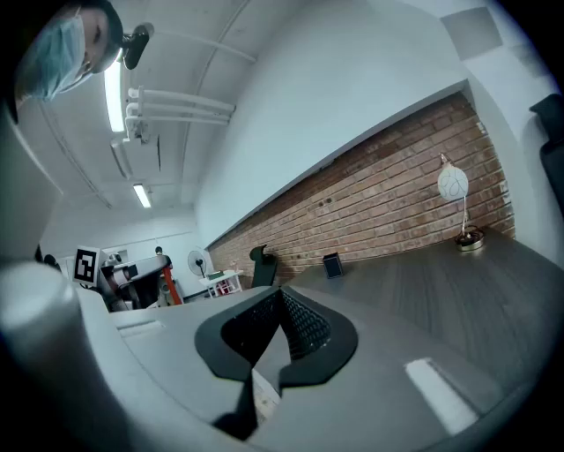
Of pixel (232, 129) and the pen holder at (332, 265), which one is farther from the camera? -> Pixel (232, 129).
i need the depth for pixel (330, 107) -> About 618 millimeters.
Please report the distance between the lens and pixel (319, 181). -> About 919 millimeters.
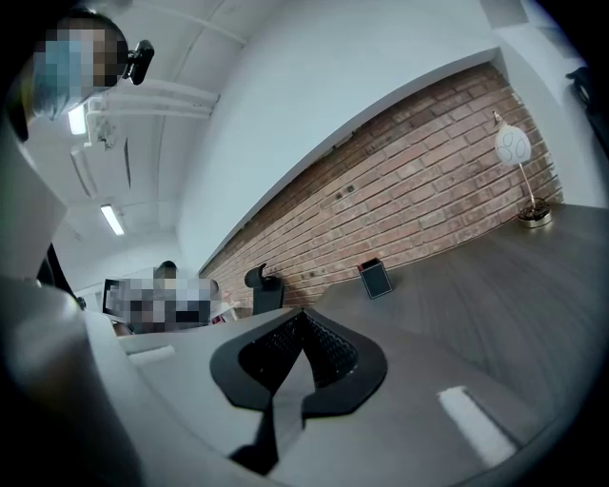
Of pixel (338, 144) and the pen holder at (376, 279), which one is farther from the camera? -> Pixel (338, 144).
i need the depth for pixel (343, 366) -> About 64 millimeters.
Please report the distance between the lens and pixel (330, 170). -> About 715 millimeters.
